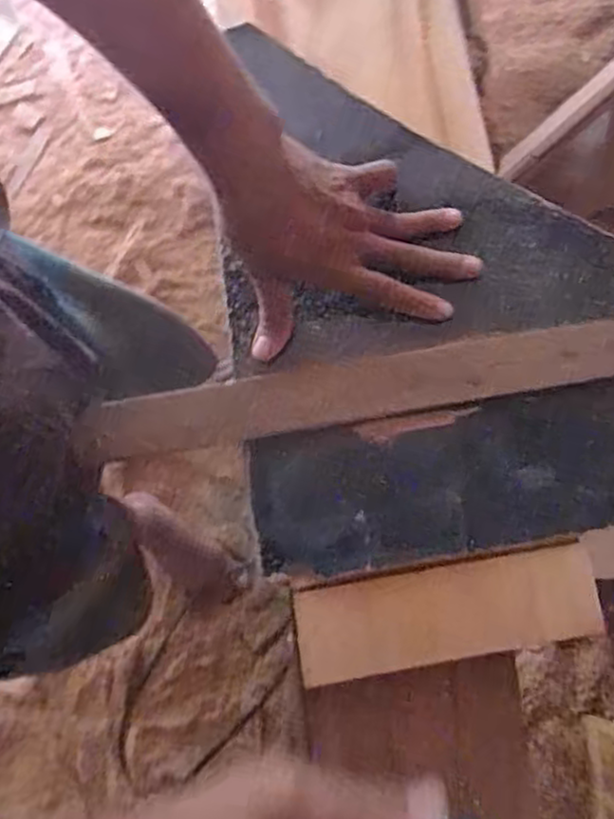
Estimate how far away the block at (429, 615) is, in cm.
45.6
